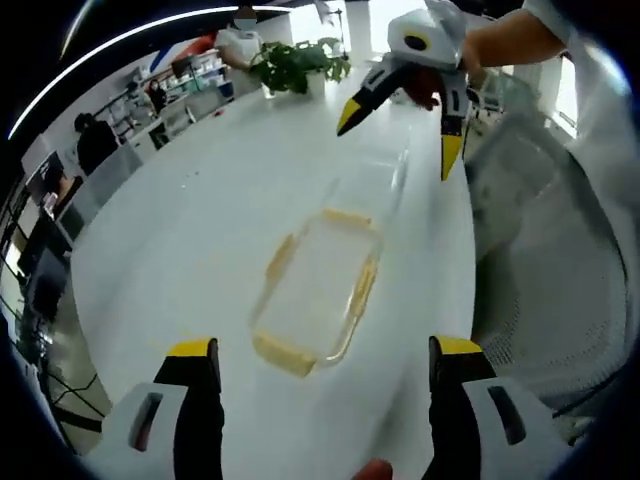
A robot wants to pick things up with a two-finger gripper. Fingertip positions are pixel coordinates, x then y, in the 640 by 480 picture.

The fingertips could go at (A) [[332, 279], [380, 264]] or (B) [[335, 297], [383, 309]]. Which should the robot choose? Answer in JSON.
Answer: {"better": "B", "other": "slips"}

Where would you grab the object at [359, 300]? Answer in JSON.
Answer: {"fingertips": [[350, 283], [379, 292]]}

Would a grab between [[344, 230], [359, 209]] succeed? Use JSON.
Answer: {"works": true}

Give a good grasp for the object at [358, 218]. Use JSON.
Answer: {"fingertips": [[342, 233], [352, 204]]}

